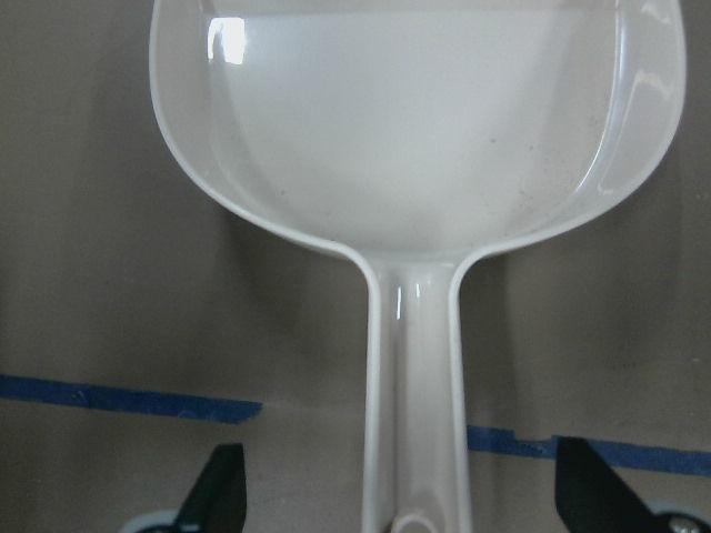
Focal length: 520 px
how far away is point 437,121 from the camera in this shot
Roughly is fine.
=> Roughly 25 cm from the viewpoint.
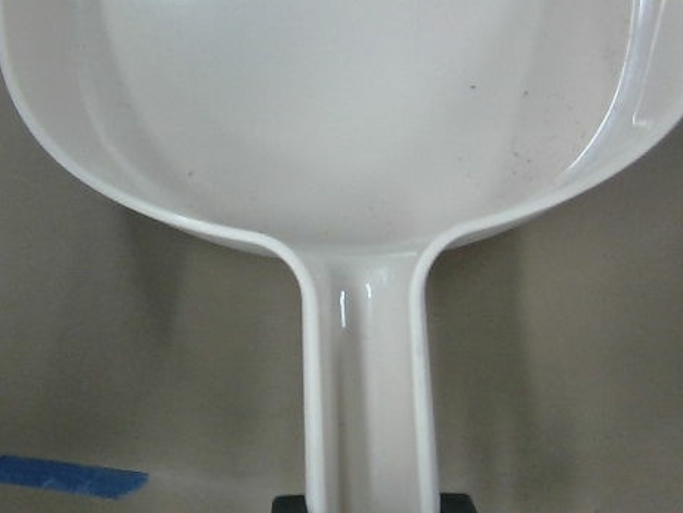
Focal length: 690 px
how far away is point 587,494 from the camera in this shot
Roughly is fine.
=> Roughly 23 cm from the viewpoint.
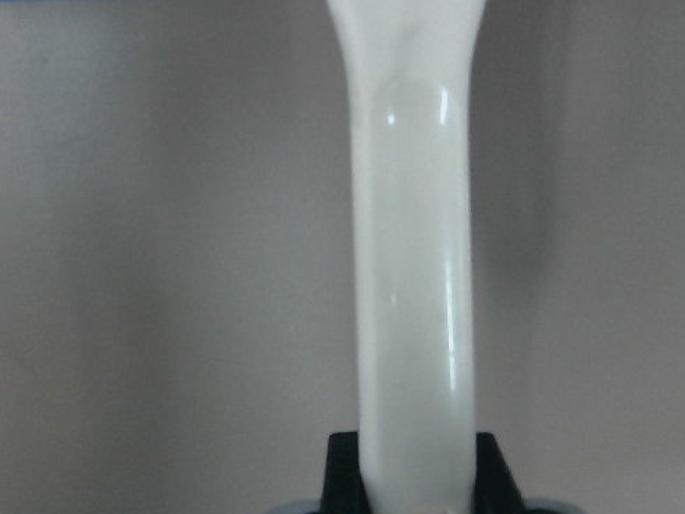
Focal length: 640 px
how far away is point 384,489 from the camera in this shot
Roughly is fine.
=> Roughly 13 cm from the viewpoint.
